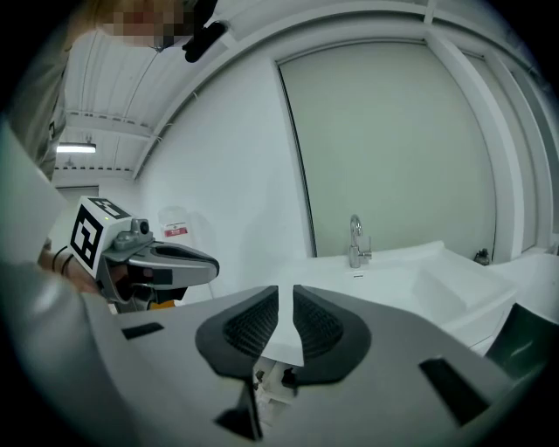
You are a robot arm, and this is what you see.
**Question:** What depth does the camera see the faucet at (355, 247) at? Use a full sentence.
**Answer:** Relative to the camera, the faucet at (355, 247) sits at a depth of 54.6 cm.

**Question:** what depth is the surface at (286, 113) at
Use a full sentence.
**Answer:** The depth of the surface at (286, 113) is 73.6 cm.

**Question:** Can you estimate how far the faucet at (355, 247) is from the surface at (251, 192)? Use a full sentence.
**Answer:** Going straight from the surface at (251, 192) to the faucet at (355, 247) covers 67.6 cm.

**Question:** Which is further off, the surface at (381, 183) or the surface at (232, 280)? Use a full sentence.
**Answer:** In this photo, of the surface at (381, 183) and the surface at (232, 280), the more distant one is the surface at (232, 280).

